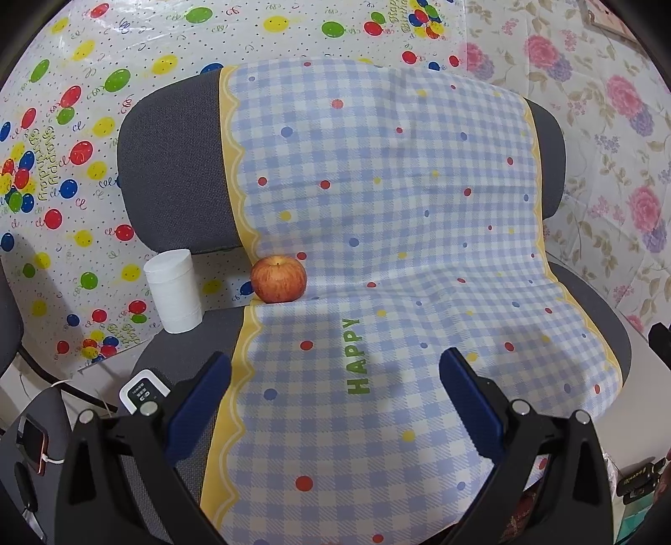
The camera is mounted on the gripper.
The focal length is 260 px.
How much farther point (128,227) is than the white paper roll at (175,291) from the camera: 8 cm.
How much farther point (404,237) is than point (293,336) from the camera: 7 cm.
The estimated depth of the red apple at (279,278) from the camera is 35 cm.
The nearer to the camera, of point (402,383) and the blue-checked plastic sheet at (377,234), is point (402,383).
In camera coordinates, point (118,240) has a depth of 38 cm.
